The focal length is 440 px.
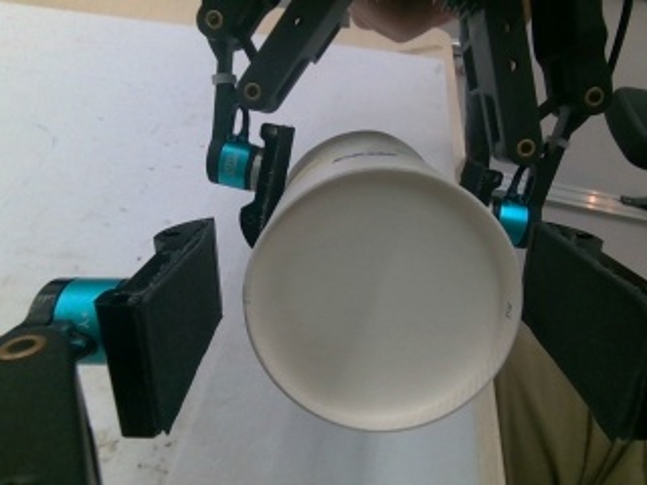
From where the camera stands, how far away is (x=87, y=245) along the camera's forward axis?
27.4 centimetres

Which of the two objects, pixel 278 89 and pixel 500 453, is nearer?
pixel 278 89

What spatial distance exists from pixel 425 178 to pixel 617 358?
4.4cm

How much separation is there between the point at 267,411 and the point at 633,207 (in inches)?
46.11

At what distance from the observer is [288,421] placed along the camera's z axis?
0.213 meters

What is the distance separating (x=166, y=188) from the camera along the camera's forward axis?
1.013 feet

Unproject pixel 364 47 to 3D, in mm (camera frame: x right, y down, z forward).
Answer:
(44, -206, 461)

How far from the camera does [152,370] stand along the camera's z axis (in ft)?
0.247

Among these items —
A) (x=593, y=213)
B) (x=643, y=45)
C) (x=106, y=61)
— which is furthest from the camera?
(x=643, y=45)

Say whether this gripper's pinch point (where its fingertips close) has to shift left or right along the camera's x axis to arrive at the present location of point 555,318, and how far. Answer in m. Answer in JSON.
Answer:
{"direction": "right", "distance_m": 0.036}

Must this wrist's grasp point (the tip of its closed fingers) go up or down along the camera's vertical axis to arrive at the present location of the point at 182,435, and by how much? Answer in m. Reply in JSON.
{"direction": "down", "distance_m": 0.083}

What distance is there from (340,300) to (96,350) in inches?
1.71

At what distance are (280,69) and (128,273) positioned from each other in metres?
0.183

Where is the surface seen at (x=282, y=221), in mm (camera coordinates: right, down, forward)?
(-7, -3, 71)

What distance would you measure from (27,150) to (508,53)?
1.118ft

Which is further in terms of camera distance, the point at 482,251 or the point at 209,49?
the point at 209,49

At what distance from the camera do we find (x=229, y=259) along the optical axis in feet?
0.894

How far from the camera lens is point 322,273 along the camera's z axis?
0.074 m

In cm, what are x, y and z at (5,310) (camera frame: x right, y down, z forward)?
(-17.5, 3.7, 24.3)

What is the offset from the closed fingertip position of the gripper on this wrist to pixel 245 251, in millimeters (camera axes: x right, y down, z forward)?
(-61, -2, 165)

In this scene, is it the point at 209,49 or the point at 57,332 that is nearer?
the point at 57,332

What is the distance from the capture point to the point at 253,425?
0.692 feet

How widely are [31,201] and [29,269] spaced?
0.060 metres

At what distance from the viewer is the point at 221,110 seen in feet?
0.442

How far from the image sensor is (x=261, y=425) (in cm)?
21.1

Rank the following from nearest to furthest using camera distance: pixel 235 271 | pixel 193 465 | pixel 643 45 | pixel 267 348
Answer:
pixel 267 348 → pixel 193 465 → pixel 235 271 → pixel 643 45

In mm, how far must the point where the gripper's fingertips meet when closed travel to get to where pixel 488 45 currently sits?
72
